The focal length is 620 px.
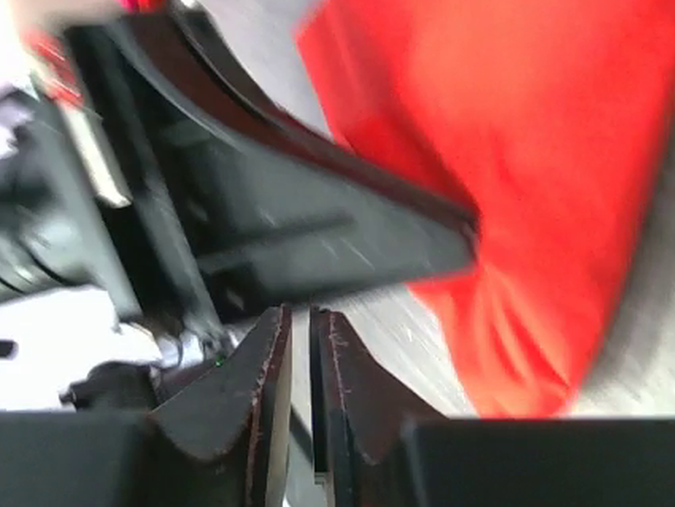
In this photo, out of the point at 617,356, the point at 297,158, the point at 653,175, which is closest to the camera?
the point at 653,175

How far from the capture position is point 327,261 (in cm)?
18.9

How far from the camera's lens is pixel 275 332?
0.120 m

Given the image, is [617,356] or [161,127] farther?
[161,127]

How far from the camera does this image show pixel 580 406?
6.82 inches

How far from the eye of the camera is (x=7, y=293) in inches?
8.91

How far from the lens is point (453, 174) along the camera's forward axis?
0.183m

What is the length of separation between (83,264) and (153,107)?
62 millimetres

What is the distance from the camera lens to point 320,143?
0.187m

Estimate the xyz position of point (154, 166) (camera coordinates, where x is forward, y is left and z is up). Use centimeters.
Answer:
(17.6, 5.2, 2.5)

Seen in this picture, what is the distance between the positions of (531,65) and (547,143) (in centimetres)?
1.8

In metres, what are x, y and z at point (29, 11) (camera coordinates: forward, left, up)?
(0.171, 0.087, 0.068)

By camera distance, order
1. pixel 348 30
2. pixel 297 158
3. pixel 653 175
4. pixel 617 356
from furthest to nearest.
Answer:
pixel 348 30
pixel 297 158
pixel 617 356
pixel 653 175

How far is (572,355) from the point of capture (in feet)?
0.493

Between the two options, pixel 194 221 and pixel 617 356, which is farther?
pixel 194 221

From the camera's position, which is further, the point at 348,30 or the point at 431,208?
the point at 348,30

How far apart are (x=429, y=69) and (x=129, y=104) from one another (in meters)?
0.086

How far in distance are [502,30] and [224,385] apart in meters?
0.107

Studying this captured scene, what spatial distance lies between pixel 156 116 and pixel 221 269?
0.050 meters

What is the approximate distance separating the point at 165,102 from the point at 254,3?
0.420ft

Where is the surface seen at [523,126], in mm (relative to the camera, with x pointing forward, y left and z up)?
(149, -44, 30)

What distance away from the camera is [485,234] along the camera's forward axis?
17.3cm

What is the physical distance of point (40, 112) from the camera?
16.9 cm
